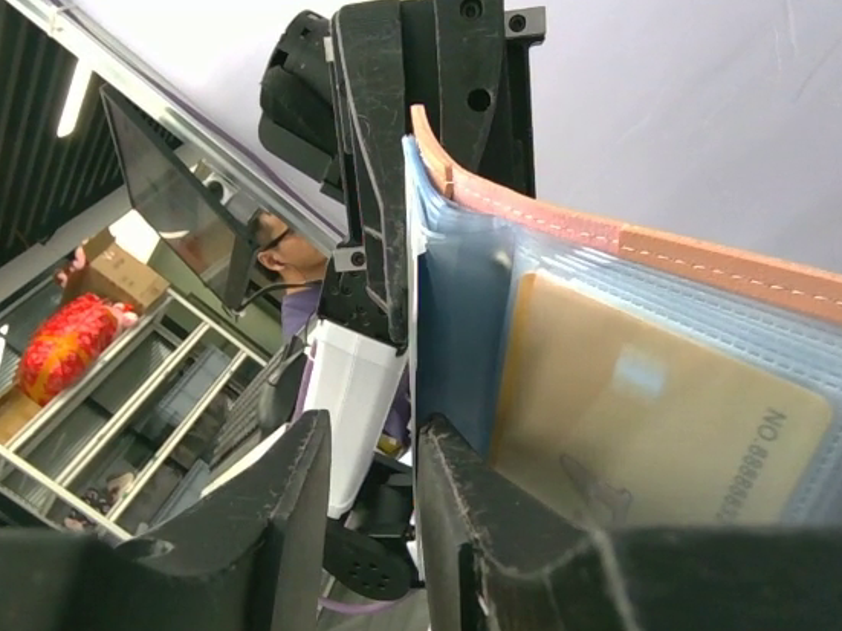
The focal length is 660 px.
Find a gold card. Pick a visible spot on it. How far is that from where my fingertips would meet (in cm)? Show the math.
Where the fingertips would meet: pixel (369, 423), depth ≈ 14.9 cm
Gold card: pixel (654, 434), depth ≈ 12.2 cm
Ahead = object depth - fingertip depth = 12.2 - 14.9 = -2.7 cm
Right of the fingertips ≈ 5.3 cm
Down from the fingertips ≈ -0.1 cm
Distance = sqrt(ahead^2 + right^2 + down^2) = sqrt((-2.7)^2 + 5.3^2 + (-0.1)^2) = 5.9 cm
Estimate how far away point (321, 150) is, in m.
0.33
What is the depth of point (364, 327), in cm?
37.3
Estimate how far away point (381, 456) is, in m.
0.54
